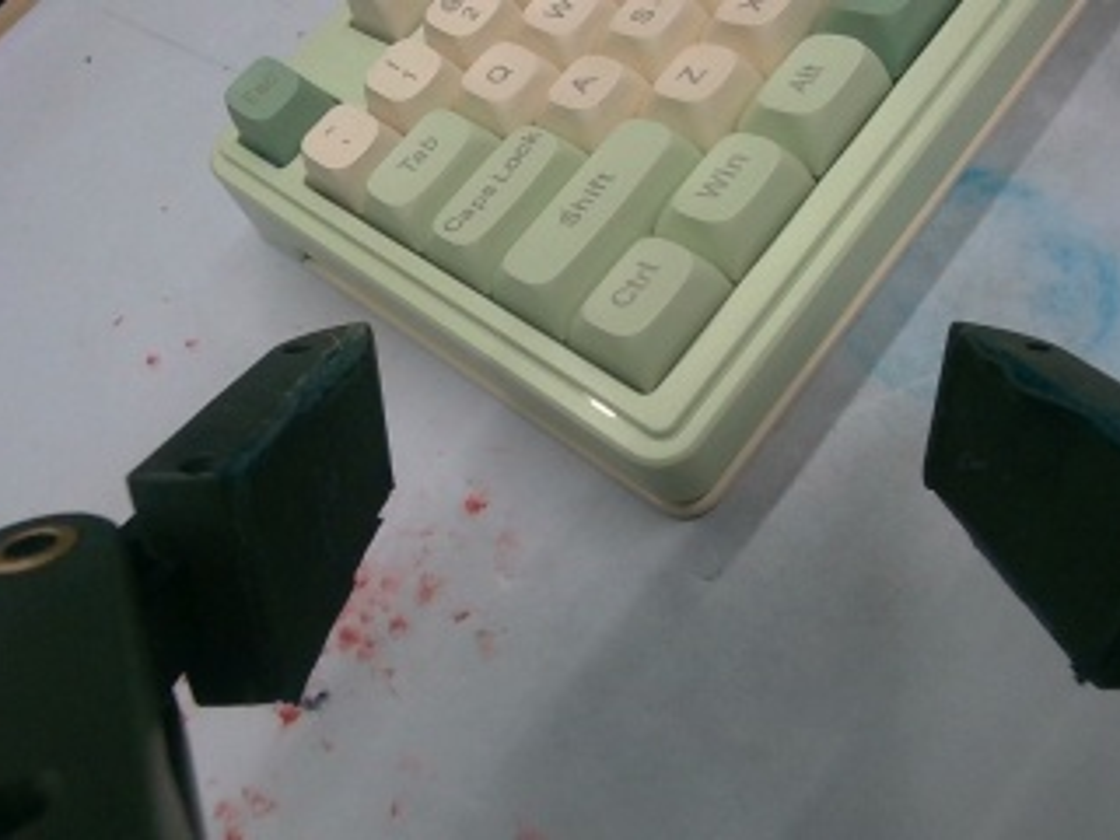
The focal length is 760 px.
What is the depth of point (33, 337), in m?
0.21
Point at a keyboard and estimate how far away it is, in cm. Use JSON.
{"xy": [610, 187], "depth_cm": 12.7}
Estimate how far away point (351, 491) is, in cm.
9.3
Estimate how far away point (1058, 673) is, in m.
0.10
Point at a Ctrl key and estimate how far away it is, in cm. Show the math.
Location: (659, 295)
Endpoints: (603, 366), (691, 253)
Size in the image = √((691 - 603)² + (366 - 253)²) = 143 px
True size ≈ 2.2 cm
Depth = focal length · true size / size in the image = 760 · 2.2 / 143 = 11.7 cm
